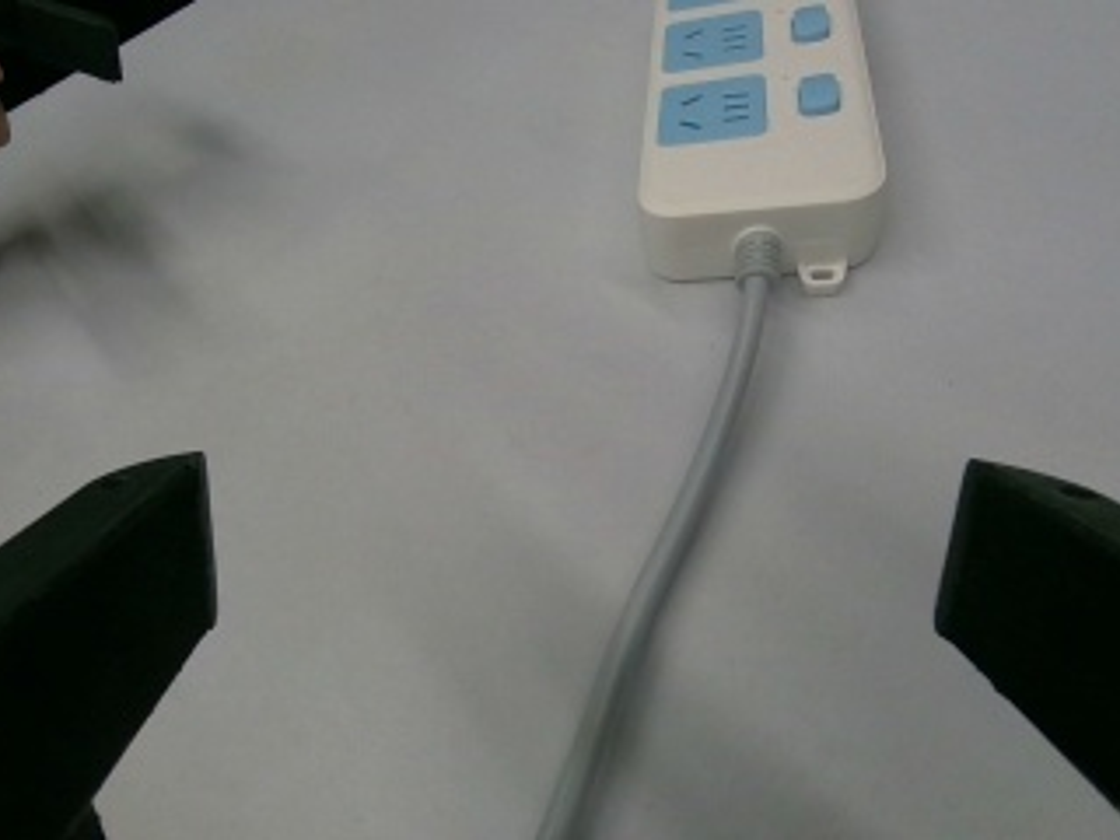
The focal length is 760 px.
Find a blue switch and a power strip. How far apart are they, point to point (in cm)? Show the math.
Blue switch: pixel (820, 96), depth ≈ 23.6 cm
Power strip: pixel (761, 148), depth ≈ 23.2 cm
Gap across the image ≈ 2.7 cm
Depth gap = 23.6 - 23.2 = 0.4 cm
Distance = √(gap across the image² + depth gap²) = √(2.7² + 0.4²) = 2.7 cm
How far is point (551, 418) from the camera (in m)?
0.231
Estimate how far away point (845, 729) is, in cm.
16.1
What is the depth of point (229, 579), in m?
0.230
